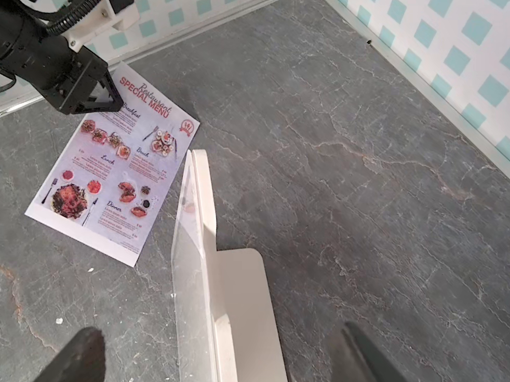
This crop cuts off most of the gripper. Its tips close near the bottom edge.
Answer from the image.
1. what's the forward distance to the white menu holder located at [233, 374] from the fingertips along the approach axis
4.7cm more.
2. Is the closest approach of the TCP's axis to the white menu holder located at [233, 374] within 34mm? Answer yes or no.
no
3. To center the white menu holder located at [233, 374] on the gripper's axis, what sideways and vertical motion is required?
Move 0.7cm to the right and 8.0cm down.
